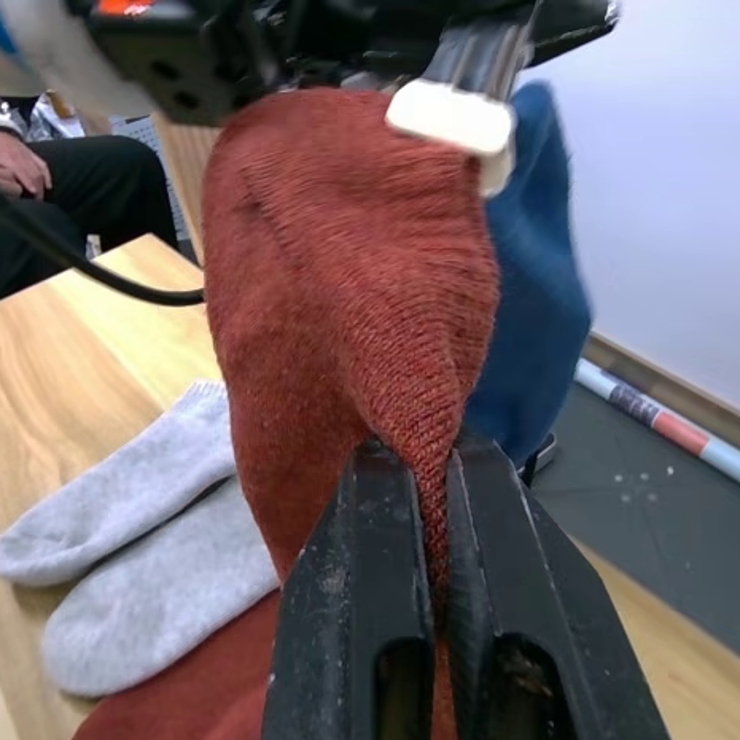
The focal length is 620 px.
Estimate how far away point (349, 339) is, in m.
0.09
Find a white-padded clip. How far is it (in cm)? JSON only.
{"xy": [475, 123], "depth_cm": 11.0}
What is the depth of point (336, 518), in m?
0.07
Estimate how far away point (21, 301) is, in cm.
55.2
